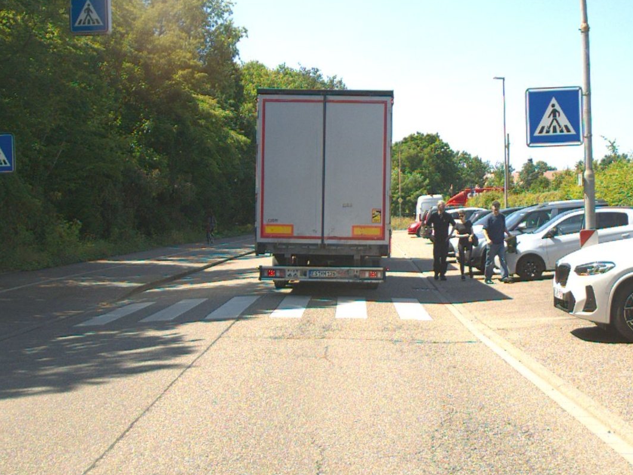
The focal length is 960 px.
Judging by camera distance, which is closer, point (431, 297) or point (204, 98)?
point (431, 297)

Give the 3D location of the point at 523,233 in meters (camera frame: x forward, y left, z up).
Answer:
(21.77, -4.70, 0.09)

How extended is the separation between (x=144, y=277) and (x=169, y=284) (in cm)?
97

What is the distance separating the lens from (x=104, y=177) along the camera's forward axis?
40.4 meters

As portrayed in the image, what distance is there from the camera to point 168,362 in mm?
10233

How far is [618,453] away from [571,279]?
5.85 meters

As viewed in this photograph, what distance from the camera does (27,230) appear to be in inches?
1149

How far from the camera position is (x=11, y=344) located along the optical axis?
13.1 meters

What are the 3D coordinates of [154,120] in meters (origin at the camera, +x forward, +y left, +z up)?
(46.85, 7.80, 5.38)

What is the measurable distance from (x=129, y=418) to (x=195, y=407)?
0.52 meters

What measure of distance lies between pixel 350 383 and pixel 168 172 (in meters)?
39.8

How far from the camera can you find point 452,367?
9768mm

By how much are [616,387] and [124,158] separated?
3252 cm

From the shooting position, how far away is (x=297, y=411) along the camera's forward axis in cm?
752

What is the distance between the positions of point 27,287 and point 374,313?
9.62m

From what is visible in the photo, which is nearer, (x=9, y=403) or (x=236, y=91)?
(x=9, y=403)

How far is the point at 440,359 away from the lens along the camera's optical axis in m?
10.4

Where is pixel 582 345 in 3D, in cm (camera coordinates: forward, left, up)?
(1110, -308, -118)

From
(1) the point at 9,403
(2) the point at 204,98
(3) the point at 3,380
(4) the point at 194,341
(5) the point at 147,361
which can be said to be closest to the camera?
(1) the point at 9,403

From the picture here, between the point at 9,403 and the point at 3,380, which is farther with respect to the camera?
the point at 3,380

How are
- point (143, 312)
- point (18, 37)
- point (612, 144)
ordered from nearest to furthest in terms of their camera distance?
point (143, 312) < point (18, 37) < point (612, 144)

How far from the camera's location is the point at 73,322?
51.5 ft

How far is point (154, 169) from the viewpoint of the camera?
151ft
